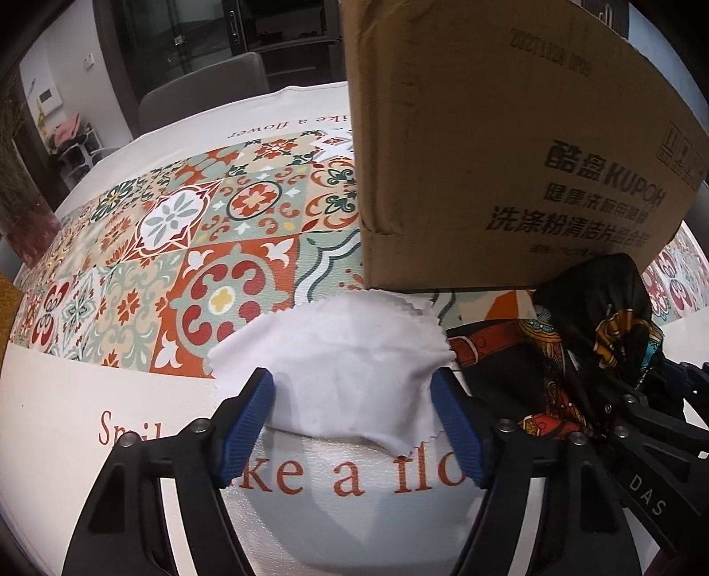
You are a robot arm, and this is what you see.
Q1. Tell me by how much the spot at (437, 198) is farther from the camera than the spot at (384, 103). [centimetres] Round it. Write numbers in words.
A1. Three centimetres

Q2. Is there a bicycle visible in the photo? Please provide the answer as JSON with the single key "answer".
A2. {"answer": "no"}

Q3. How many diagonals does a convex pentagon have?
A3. Five diagonals

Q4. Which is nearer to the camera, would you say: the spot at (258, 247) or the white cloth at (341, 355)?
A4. The white cloth at (341, 355)

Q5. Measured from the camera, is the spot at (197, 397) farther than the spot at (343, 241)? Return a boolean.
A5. False

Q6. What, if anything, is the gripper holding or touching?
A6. The gripper does not appear to be holding anything, although its open fingers are positioned at a piece of white cloth.

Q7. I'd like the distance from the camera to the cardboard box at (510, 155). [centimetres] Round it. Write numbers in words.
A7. Seven centimetres

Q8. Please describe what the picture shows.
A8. The picture shows an open robotic gripper over a table with a patterned covering, on which there are a white cloth, a dark patterned cloth and a large cardboard box with Chinese printing.

